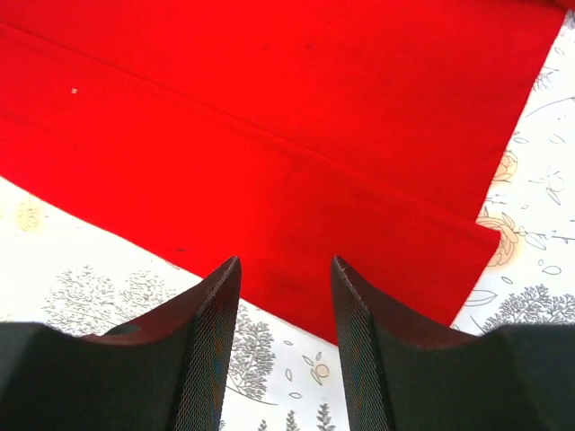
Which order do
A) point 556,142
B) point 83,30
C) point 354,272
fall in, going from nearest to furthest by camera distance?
1. point 354,272
2. point 556,142
3. point 83,30

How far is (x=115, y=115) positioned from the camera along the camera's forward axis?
0.704 feet

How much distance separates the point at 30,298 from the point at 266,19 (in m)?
0.231

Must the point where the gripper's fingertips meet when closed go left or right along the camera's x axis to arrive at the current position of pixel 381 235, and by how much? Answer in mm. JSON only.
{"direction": "right", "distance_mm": 52}

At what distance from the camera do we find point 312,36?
0.649 feet

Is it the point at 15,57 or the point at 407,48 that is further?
the point at 15,57

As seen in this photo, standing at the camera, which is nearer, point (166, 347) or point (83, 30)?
point (166, 347)

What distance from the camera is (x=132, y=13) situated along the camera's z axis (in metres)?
0.214

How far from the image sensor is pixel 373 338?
0.247 ft

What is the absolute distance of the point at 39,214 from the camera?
0.227 metres

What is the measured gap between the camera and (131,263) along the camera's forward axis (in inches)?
8.55

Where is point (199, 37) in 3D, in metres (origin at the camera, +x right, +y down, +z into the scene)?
(-0.052, -0.108, 0.208)

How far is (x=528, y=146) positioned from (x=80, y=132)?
0.257 m

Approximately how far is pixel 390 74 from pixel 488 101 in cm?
5.3

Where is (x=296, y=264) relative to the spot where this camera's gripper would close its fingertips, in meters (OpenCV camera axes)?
(0.007, 0.006, 0.050)

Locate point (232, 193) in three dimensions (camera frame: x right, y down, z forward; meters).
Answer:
(-0.032, -0.015, 0.205)

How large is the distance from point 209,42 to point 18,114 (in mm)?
133

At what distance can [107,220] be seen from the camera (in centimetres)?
21.7

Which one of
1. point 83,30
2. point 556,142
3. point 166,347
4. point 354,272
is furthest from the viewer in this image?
point 83,30

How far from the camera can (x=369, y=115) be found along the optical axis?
19.3cm

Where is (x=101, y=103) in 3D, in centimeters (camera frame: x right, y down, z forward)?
(-11.5, -7.1, 21.6)

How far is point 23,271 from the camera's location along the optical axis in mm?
230

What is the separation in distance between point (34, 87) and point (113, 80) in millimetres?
55

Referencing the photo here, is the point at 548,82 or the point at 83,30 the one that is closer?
the point at 548,82

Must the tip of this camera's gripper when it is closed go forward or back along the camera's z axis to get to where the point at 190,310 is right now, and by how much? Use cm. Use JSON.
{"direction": "back", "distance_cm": 6.0}

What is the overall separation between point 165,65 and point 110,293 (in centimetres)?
14.4

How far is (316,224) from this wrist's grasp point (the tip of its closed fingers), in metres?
0.054
